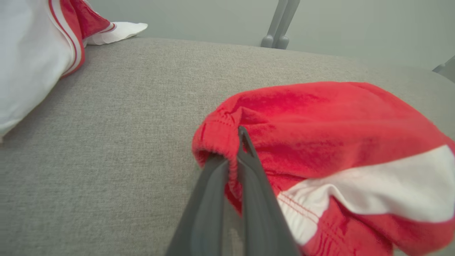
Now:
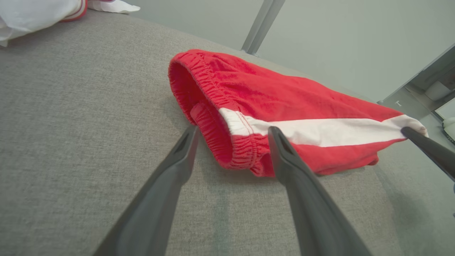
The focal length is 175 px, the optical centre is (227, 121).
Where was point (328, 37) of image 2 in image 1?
[375, 0]
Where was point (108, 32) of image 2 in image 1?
[115, 77]
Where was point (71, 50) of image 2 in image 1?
[75, 123]
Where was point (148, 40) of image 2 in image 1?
[162, 75]
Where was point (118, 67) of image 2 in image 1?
[131, 134]
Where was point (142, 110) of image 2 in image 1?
[170, 202]
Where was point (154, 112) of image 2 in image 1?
[184, 201]
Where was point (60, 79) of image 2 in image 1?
[67, 178]
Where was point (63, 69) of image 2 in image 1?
[68, 159]
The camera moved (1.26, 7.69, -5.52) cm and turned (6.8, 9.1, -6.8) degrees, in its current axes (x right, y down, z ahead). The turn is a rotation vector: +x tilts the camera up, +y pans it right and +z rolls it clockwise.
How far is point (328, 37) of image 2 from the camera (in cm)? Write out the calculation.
Same point in image 1: (375, 0)
Lens distortion: too large to triangulate
Depth: about 71.8 cm
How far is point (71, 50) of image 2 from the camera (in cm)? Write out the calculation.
Same point in image 1: (75, 123)
Lens distortion: too large to triangulate
Depth: about 17.9 cm
